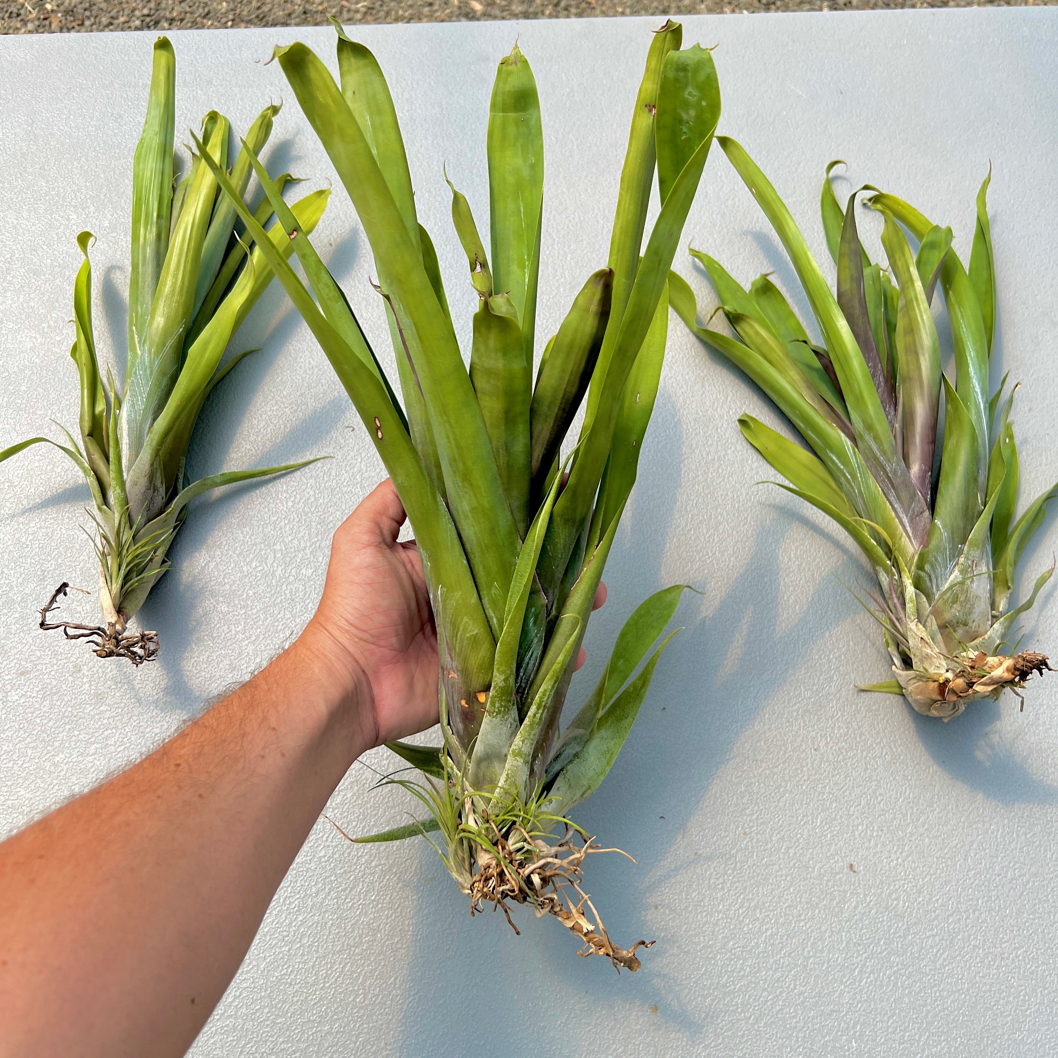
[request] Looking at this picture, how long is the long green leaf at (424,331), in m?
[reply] 0.275m.
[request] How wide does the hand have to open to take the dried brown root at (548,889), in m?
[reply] 0.059m.
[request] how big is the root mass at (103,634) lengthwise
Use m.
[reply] 0.077m.
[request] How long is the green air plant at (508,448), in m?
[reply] 0.424m.
